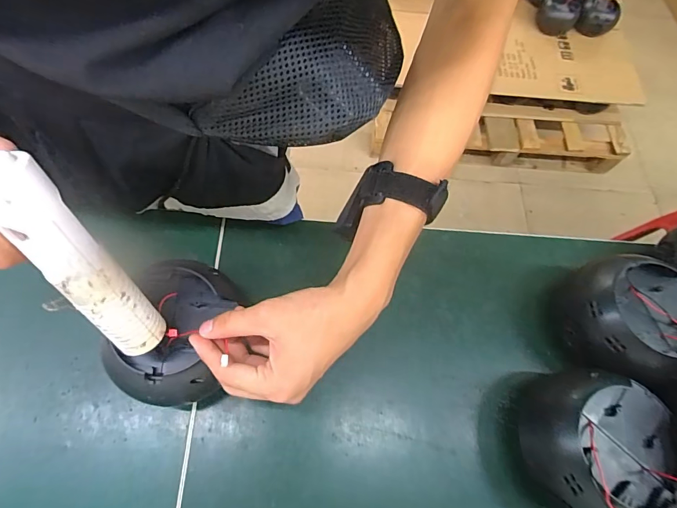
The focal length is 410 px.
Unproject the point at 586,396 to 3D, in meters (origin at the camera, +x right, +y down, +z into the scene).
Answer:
(0.215, 0.125, 0.365)

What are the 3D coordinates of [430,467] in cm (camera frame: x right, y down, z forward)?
(8.8, 20.8, 40.2)

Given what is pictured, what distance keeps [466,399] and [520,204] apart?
1.131m

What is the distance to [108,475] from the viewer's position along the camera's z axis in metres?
0.368

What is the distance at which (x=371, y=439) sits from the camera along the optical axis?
1.333ft

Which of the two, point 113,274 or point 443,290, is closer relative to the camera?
point 113,274

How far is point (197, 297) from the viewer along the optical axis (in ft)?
1.219

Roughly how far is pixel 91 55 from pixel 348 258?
0.203 meters

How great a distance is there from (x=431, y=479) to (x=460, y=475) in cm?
2.9

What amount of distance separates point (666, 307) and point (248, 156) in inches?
16.88

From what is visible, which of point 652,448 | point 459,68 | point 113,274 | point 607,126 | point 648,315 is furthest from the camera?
point 607,126

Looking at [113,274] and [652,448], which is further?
[652,448]

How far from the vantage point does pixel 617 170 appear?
5.302ft

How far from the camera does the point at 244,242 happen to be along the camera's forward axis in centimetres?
47.7

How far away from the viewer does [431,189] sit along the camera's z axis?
0.298m

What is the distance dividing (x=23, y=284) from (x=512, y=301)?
1.779ft

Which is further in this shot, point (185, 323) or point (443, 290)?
point (443, 290)

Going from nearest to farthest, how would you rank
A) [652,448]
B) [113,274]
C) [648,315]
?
1. [113,274]
2. [652,448]
3. [648,315]

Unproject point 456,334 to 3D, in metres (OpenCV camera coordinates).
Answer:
(0.131, 0.091, 0.463)

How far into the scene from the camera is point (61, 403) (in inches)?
15.21

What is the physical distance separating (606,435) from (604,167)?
4.637ft

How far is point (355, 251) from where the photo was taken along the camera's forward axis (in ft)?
1.019

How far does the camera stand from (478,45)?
0.948 feet
